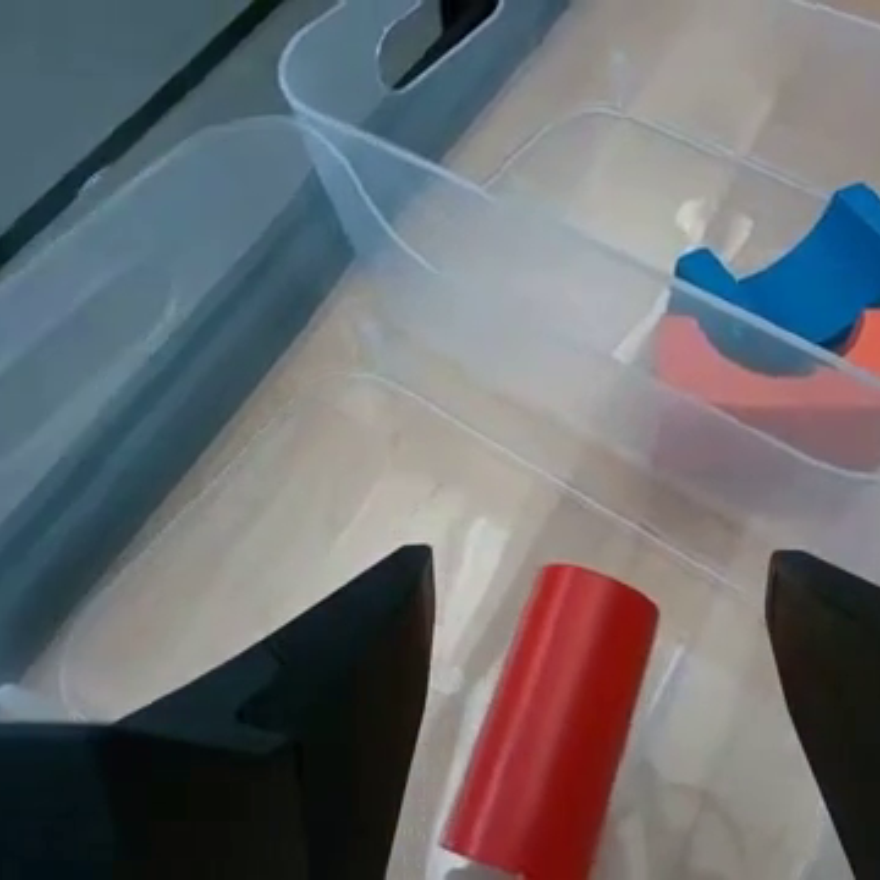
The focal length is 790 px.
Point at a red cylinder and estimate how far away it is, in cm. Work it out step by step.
Location: (553, 697)
Opposite edges: (485, 716), (619, 761)
Size in pixels = sqrt((619 - 485)**2 + (761 - 716)**2) = 141 px
Actual size ~ 2.8 cm
Distance = focal length * actual size / size in pixels = 790 * 2.8 / 141 = 15.7 cm
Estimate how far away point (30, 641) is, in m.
0.20
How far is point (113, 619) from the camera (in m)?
0.20
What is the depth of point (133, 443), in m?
0.20
